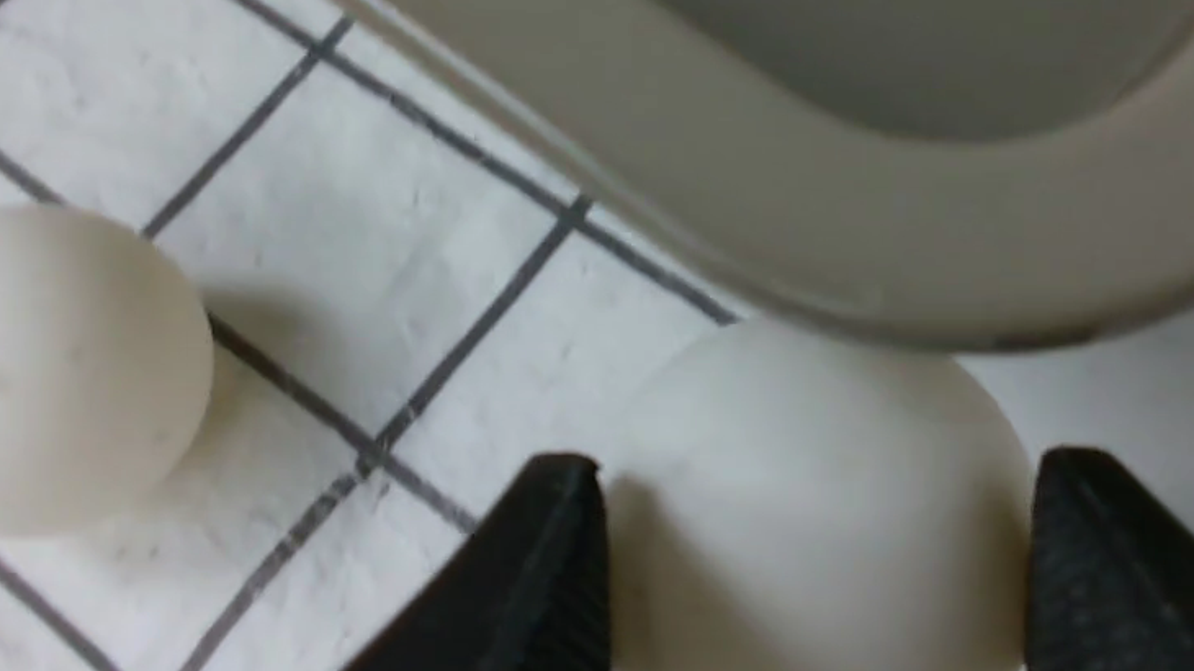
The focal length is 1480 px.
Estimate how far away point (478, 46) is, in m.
0.109
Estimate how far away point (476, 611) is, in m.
0.090
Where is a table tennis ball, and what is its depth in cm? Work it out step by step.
Pixel: (26, 339)
Edges: (24, 207), (24, 534)
Size in pixels = 534 - 207 = 327 px
Actual size: about 3.8 cm
Distance = focal length * actual size / size in pixels = 1480 * 3.8 / 327 = 17.2 cm
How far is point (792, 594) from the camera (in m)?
0.108
